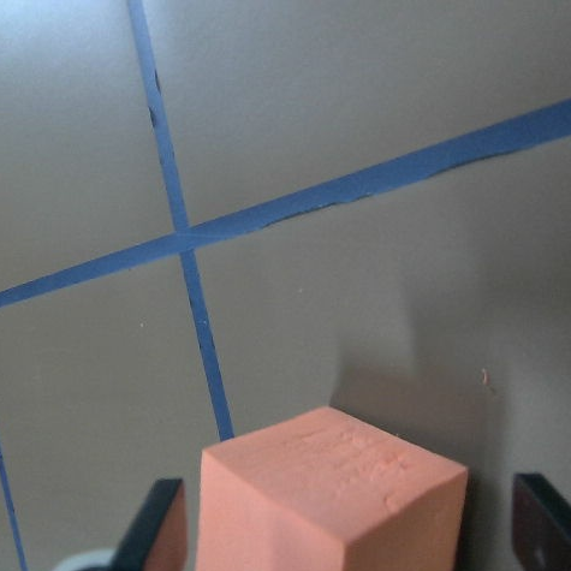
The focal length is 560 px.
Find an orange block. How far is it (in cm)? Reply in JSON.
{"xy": [319, 493], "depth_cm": 16.4}
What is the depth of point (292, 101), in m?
0.22
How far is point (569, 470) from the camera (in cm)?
17.2
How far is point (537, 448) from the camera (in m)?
0.18
